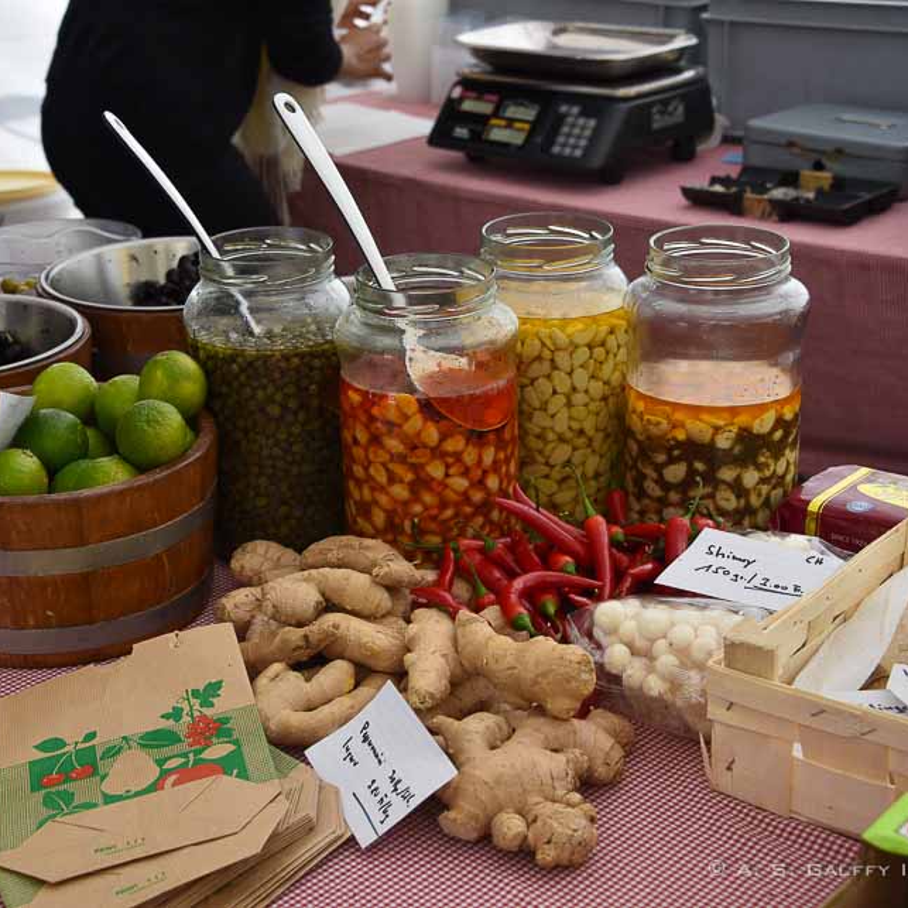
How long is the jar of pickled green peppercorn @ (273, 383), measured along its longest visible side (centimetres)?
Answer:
Around 25.3 centimetres, longest side.
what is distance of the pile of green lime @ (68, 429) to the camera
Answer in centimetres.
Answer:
Approximately 154.9 centimetres.
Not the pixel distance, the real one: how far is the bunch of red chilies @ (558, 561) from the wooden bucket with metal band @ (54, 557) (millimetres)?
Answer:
I get 376 millimetres.
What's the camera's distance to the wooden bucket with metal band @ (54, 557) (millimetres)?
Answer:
Somewhere near 1489 millimetres.
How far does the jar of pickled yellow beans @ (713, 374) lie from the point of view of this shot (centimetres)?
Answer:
Estimated at 157.6 centimetres.
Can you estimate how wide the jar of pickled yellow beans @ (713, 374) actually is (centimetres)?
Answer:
It's about 13.2 centimetres across.
